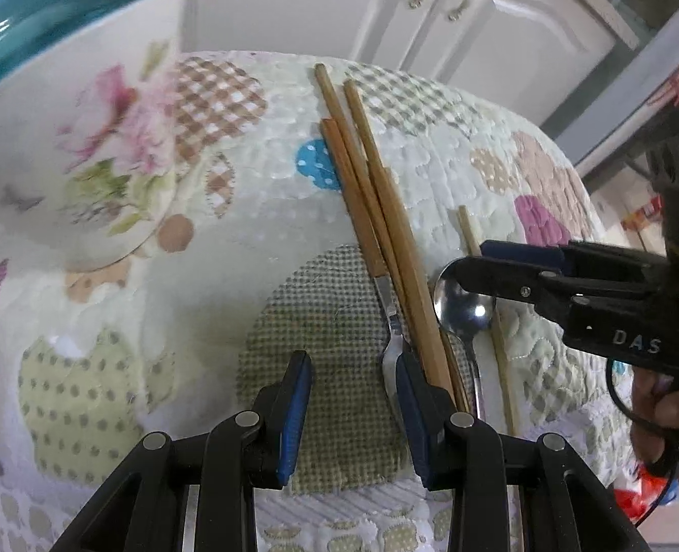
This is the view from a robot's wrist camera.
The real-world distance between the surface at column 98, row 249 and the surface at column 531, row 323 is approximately 240 mm.
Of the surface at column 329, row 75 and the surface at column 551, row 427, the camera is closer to the surface at column 551, row 427.
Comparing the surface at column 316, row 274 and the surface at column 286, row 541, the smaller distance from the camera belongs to the surface at column 286, row 541.
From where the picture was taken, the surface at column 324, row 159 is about 179 mm away.
